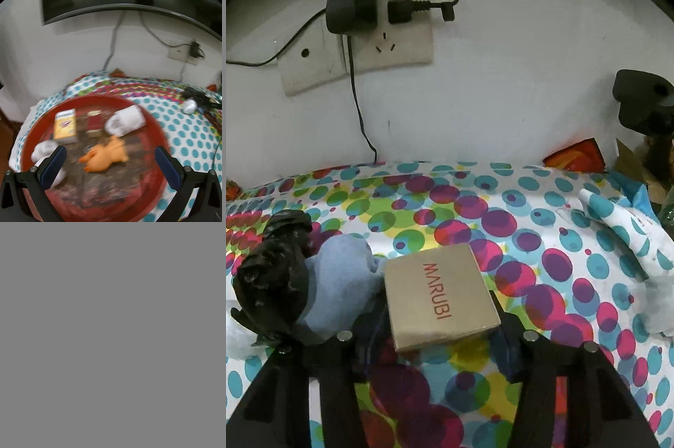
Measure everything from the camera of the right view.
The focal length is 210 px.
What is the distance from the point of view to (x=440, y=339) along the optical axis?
72mm

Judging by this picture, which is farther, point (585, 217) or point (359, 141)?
point (359, 141)

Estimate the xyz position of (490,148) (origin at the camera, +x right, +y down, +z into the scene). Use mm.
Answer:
(48, -87, 232)

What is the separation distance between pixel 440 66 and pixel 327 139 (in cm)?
15.4

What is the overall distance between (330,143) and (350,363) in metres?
0.243

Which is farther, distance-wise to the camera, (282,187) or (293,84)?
(282,187)

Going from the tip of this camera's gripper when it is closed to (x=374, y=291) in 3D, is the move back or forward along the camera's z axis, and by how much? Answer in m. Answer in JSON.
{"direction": "back", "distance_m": 0.028}

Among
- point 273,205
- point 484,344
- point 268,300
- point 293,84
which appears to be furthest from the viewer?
point 273,205

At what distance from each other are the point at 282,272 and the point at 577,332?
17.3 centimetres

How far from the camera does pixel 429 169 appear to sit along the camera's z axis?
22.7cm

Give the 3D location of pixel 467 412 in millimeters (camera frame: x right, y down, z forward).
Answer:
(11, 99, 78)

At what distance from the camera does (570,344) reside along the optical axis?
101 mm

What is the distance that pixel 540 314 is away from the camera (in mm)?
117

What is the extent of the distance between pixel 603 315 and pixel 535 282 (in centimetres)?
6.1

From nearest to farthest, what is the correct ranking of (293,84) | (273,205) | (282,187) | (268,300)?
(268,300)
(293,84)
(273,205)
(282,187)

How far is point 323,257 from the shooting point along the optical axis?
95 millimetres

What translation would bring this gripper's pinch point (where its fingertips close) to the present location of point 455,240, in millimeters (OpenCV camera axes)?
(11, -32, 33)

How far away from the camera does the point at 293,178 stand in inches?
9.04

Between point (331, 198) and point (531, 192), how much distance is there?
0.207 metres

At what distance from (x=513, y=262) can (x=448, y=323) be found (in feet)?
0.276

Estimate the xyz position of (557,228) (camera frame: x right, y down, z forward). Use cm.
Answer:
(9.4, 0.3, 16.7)

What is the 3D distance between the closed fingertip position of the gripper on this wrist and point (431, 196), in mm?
99

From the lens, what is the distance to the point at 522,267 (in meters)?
0.142

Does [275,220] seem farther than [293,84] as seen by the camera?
No

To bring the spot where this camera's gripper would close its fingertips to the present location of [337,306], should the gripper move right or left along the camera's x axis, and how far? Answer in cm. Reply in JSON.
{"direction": "left", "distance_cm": 4.8}

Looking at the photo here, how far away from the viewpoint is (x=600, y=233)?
163mm

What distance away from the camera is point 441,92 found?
183 mm
